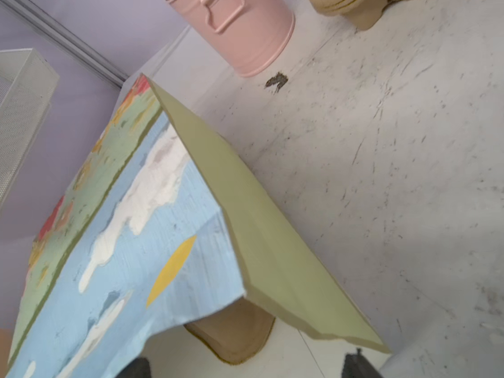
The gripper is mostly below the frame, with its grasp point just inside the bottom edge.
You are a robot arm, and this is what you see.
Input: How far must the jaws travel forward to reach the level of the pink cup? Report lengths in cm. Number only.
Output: 28.0
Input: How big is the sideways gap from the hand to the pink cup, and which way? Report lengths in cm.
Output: 0.7 left
